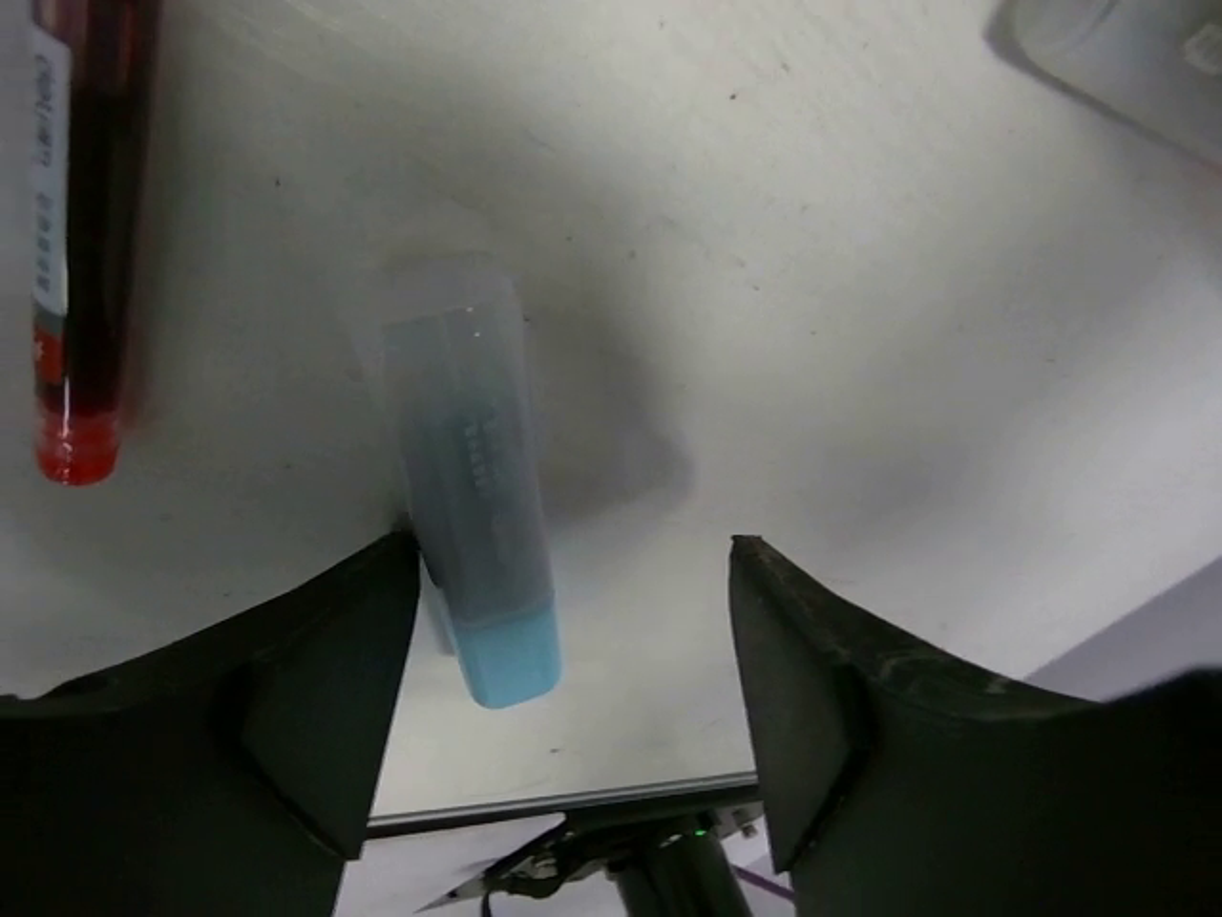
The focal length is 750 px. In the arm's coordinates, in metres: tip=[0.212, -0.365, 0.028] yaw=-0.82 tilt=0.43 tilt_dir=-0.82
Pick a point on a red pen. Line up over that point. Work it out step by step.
Red pen: at (90, 42)
Spot straight below the gripper: (548, 508)
Gap right in the image ≈ -0.040 m
Gap up in the image ≈ 0.100 m
Image right, in the arm's axes = (cos(yaw), sin(yaw)) = (cos(-0.82), sin(-0.82)) = (0.682, -0.731)
Image up, in the arm's axes = (-sin(yaw), cos(yaw)) = (0.731, 0.682)
Move = gap right × image right + gap up × image up = -0.040 × (0.682, -0.731) + 0.100 × (0.731, 0.682) = (0.046, 0.097) m
New position = tip + move = (0.212, -0.365) + (0.046, 0.097) = (0.258, -0.268) m
Length of the move = √(0.046² + 0.097²) = 0.107 m
Lined up before the move (within 0.02 m)? 0.107 ≥ 0.02, so no
